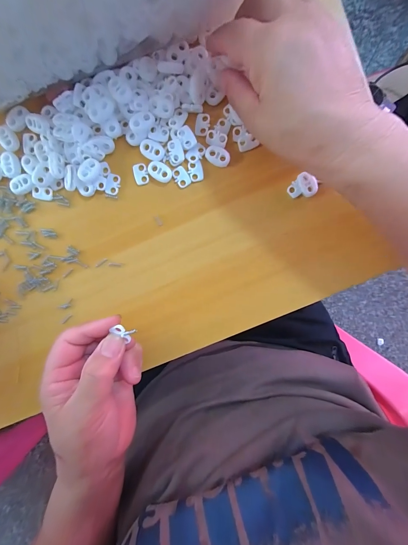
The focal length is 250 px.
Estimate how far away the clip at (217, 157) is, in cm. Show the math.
Opposite edges: (204, 156), (230, 156)
True size ~ 2.3 cm
Size in the image = 230 - 204 = 26 px
Distance = focal length * true size / size in the image = 250 * 2.3 / 26 = 22.1 cm
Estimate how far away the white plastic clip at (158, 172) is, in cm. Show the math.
Opposite edges: (148, 172), (172, 172)
True size ~ 2.1 cm
Size in the image = 172 - 148 = 24 px
Distance = focal length * true size / size in the image = 250 * 2.1 / 24 = 21.9 cm
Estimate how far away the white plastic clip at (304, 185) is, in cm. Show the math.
Opposite edges: (287, 188), (318, 188)
True size ~ 2.8 cm
Size in the image = 318 - 287 = 31 px
Distance = focal length * true size / size in the image = 250 * 2.8 / 31 = 22.6 cm
